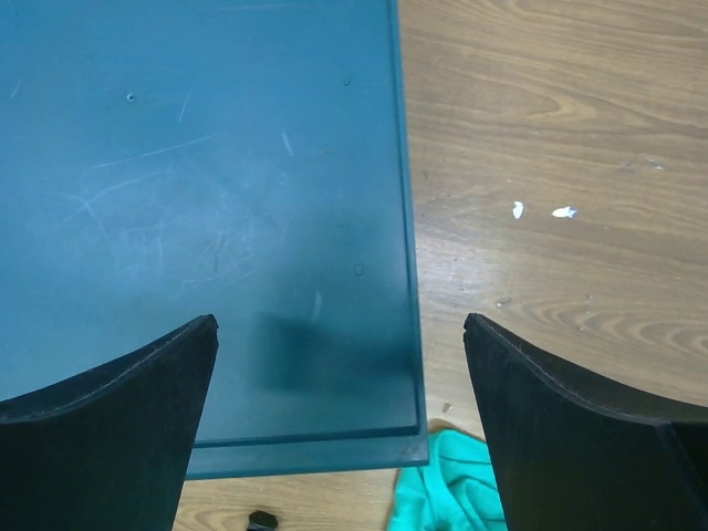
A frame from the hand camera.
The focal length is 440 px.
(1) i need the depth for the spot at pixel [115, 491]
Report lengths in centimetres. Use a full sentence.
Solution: The distance from the camera to the spot at pixel [115, 491] is 8.7 cm.
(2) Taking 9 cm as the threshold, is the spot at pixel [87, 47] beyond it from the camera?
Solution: Yes
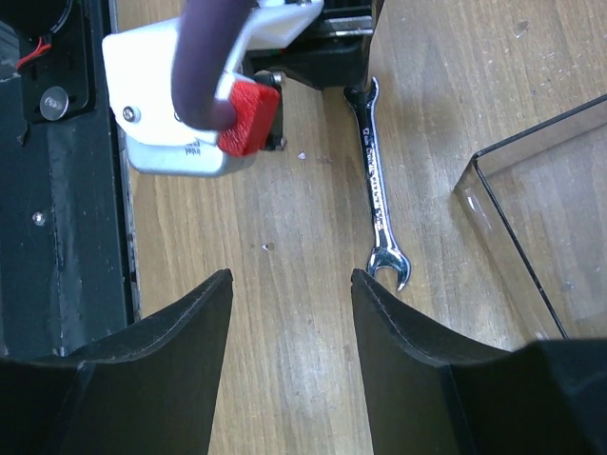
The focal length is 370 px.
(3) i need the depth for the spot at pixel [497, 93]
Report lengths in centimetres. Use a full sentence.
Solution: The distance from the camera to the spot at pixel [497, 93] is 24.1 cm.
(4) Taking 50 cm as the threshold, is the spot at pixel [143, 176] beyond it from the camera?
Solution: No
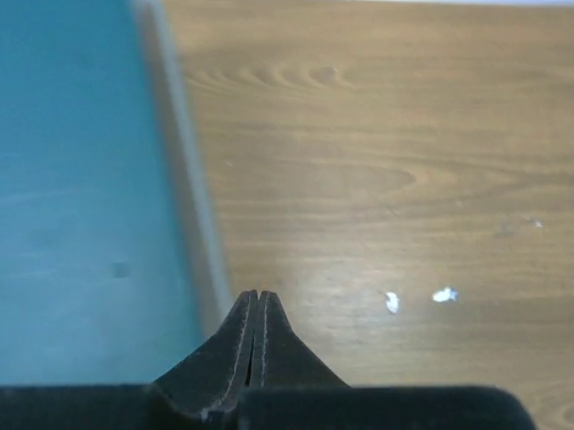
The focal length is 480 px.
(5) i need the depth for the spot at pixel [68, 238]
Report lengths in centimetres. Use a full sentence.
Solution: The distance from the camera to the spot at pixel [68, 238] is 16.9 cm.
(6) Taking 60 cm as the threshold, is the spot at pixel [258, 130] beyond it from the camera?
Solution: No
